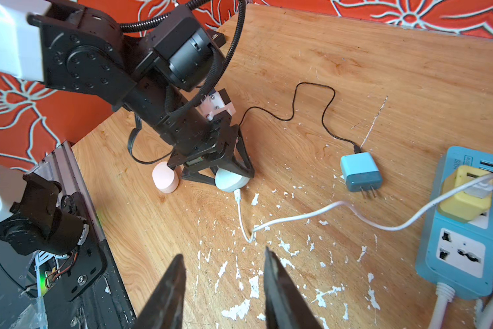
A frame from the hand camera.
How far across, left or right, is the blue power strip @ (x=459, y=244) from the jaws?
A. left by 24.5cm B. right by 24.5cm

B.

you're the gripper. is the yellow adapter @ (x=462, y=200) less than 45cm from your fingertips?
A. Yes B. No

A.

What's the range from the camera to the blue power strip @ (x=459, y=244)?
A. 13.0cm B. 23.2cm

B.

